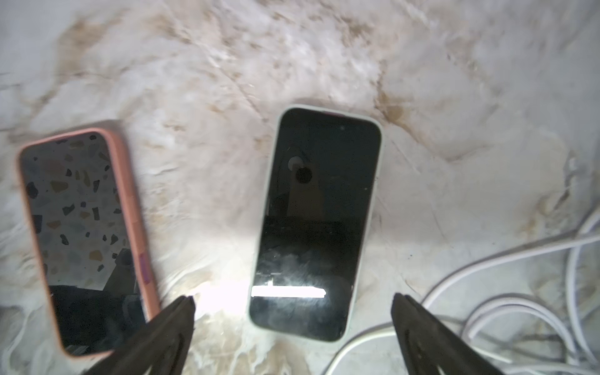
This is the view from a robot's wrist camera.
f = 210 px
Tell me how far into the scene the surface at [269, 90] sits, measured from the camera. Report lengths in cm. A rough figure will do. Roughly 15cm.
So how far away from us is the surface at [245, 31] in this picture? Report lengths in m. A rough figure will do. Roughly 0.15m.
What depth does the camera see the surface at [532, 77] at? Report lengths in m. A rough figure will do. Roughly 0.15m.
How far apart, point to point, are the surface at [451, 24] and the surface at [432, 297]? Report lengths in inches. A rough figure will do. Roughly 7in.
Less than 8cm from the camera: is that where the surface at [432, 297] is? No.
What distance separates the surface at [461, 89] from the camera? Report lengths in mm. Roughly 148mm.
